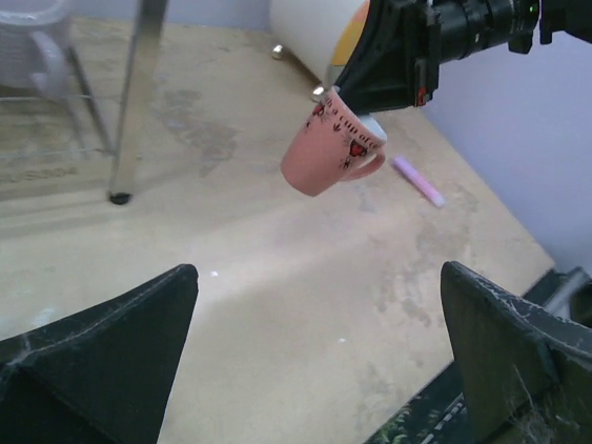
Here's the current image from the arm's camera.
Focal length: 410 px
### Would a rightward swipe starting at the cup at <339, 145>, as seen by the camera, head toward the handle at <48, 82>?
no

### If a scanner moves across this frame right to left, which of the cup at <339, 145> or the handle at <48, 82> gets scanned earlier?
the cup

